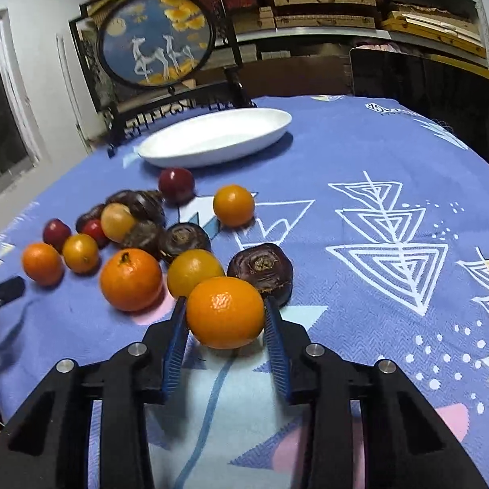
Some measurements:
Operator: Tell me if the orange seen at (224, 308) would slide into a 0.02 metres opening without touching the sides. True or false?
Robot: False.
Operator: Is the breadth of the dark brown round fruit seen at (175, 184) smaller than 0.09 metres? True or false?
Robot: True.
